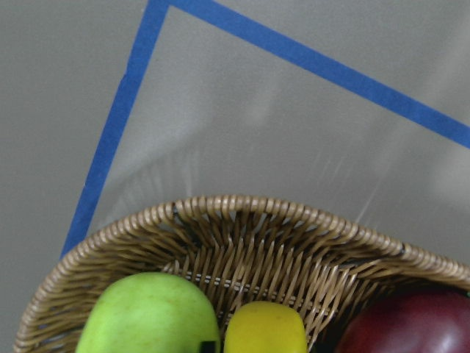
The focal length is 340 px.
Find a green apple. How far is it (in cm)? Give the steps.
Position in the image: (150, 312)
Endpoints: (91, 312), (214, 312)
Size in pixels = 214 - 91 = 123 px
Real size ≈ 5.6 cm
Distance = focal length · real size / size in pixels = 340 · 5.6 / 123 = 15.5 cm
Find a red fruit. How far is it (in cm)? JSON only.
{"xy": [424, 320], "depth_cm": 15.7}
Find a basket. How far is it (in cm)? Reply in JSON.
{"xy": [247, 249], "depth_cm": 18.7}
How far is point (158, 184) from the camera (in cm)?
18.6
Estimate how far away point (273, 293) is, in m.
0.194
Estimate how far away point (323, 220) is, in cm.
14.6
